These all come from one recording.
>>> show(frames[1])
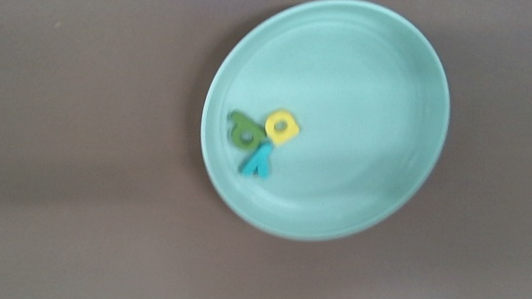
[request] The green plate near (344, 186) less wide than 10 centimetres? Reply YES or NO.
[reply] NO
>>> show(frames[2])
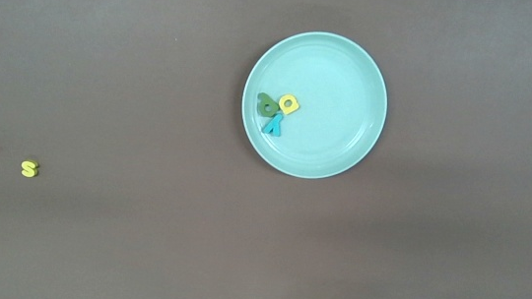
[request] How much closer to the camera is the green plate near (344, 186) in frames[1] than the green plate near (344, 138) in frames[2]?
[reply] 20.3 centimetres
